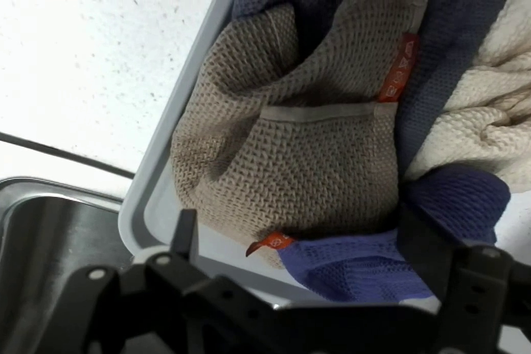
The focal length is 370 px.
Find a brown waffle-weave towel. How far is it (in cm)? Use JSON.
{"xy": [284, 167], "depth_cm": 21.8}
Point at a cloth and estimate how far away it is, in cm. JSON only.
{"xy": [353, 268], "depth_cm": 26.5}
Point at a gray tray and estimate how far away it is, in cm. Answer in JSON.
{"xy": [151, 208], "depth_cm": 33.6}
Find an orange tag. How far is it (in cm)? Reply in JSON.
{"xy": [396, 79], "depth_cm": 23.8}
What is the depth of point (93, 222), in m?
0.490
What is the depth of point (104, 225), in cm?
48.9
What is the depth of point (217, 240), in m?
0.362
